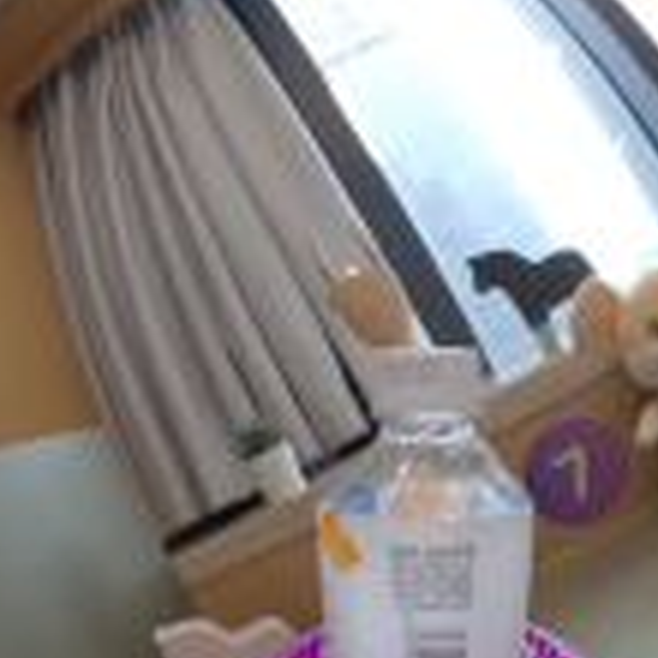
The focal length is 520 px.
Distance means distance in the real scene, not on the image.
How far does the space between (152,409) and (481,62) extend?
3.691 feet

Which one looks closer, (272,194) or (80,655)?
(80,655)

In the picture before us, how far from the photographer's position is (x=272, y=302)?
0.90 meters

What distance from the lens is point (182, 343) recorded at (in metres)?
0.93

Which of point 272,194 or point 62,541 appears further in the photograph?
point 272,194

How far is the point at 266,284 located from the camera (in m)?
0.91

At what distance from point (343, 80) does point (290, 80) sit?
164 millimetres

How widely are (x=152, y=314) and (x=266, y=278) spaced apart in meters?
0.22

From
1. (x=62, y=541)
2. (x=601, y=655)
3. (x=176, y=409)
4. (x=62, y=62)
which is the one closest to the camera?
(x=601, y=655)

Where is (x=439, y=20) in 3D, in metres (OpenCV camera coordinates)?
(0.254, -0.862, 1.232)

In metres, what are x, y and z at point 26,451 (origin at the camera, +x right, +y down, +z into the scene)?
(-0.343, 0.117, 0.500)

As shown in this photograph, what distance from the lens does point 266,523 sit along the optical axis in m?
0.59

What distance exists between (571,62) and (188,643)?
1470 millimetres

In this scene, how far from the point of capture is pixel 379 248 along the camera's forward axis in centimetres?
107.4

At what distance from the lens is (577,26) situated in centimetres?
111.0

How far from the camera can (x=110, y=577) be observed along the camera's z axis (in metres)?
0.51

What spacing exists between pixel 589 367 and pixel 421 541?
47.0 cm

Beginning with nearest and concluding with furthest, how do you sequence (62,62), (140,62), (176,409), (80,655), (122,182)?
(80,655)
(176,409)
(122,182)
(140,62)
(62,62)

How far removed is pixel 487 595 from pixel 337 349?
0.80 m

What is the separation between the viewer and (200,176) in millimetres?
984

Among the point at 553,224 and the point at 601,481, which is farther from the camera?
the point at 553,224

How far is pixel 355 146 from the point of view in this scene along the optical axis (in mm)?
1112

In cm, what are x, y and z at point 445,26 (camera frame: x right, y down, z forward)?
(27.0, -83.9, 122.7)
